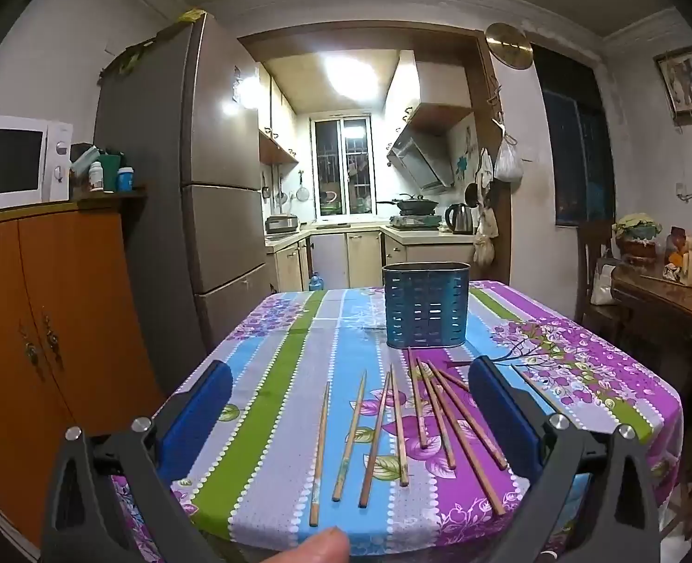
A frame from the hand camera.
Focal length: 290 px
please estimate depth for point <460, 157>
No need to be exact. Tell me briefly.
Answer:
Depth: 192 cm.
please estimate depth for point <145, 221>
No need to be exact. Tell me briefly.
Answer:
Depth: 73 cm.
please estimate depth for point <358, 280>
No need to be exact. Tell me briefly.
Answer:
Depth: 319 cm.
please estimate depth for point <431, 370>
No need to be exact. Tell me briefly.
Answer:
Depth: 45 cm.
